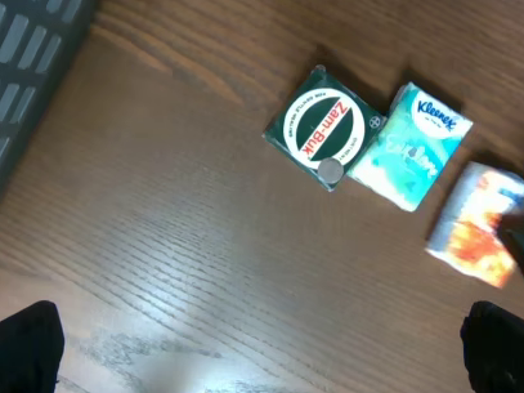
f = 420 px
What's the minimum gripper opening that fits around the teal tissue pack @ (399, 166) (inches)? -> 2 inches
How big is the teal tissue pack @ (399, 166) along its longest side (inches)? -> 3 inches
